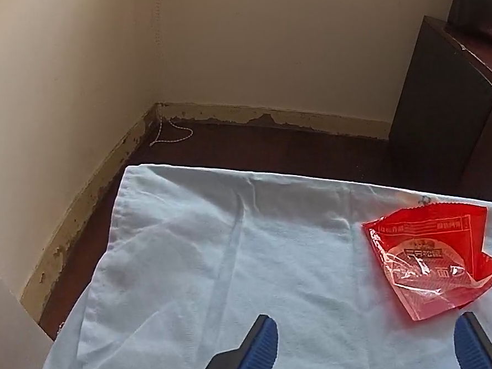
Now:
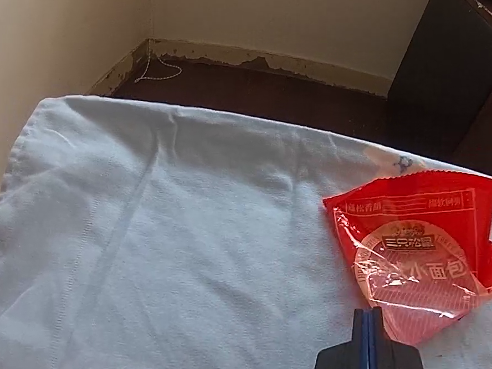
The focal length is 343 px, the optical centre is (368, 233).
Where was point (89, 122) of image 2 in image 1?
[177, 185]
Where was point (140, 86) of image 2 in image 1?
[156, 148]
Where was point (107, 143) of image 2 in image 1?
[198, 201]
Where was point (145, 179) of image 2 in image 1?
[238, 228]
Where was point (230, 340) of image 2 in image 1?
[327, 331]
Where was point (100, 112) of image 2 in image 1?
[184, 178]
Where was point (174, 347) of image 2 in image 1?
[288, 340]
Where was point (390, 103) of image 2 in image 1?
[392, 145]
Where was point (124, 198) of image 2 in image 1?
[225, 243]
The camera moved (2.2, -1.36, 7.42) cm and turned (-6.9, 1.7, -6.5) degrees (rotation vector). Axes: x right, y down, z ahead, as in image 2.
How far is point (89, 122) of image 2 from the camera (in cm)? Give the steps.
Match in image 1: (177, 185)
Lens distortion: too large to triangulate
Depth ≈ 14.7 cm
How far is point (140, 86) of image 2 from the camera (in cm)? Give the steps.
Match in image 1: (156, 148)
Lens distortion: too large to triangulate
Depth ≈ 88.1 cm
